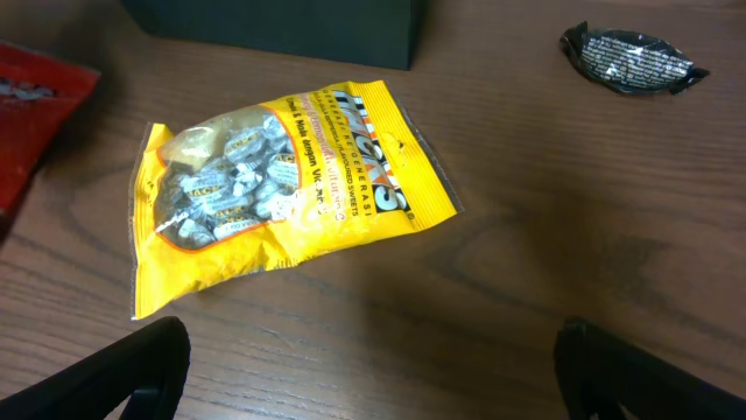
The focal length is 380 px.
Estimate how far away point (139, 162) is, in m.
0.240
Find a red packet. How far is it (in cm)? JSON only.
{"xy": [48, 85], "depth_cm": 24.3}
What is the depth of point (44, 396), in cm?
6.2
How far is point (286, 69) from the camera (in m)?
0.262
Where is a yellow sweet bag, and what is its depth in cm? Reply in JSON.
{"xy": [301, 179], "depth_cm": 18.8}
